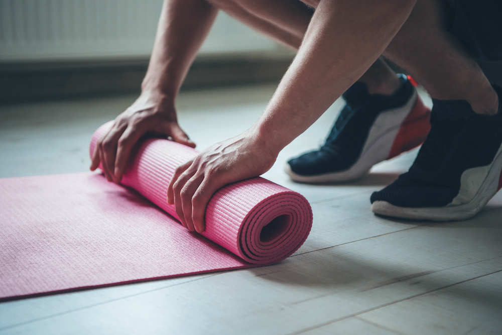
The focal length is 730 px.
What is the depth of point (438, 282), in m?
0.88
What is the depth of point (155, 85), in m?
1.20
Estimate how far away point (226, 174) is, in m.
0.94
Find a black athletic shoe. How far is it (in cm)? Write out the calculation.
Location: (365, 135)
Edge pixels: (293, 179), (420, 100)
Span in the image = √((420 - 293)² + (179 - 100)²) = 150 px
Physical span ≈ 26.0 cm
Distance = focal length · physical span / span in the image = 730 · 26.0 / 150 = 126.5 cm
